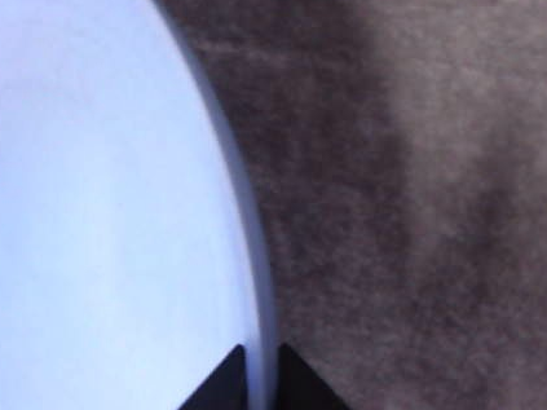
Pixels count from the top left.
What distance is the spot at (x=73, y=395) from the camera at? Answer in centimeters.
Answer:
Approximately 16.3 centimeters.
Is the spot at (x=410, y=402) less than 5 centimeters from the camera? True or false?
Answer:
False.
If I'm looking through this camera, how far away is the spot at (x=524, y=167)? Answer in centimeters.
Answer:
Somewhere near 10.3 centimeters.
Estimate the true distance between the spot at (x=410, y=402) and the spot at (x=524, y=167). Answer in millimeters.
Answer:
That's roughly 52 millimeters.
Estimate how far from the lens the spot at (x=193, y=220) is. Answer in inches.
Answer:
The camera is 5.1 inches from the spot at (x=193, y=220).
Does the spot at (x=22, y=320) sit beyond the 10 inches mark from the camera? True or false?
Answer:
False.
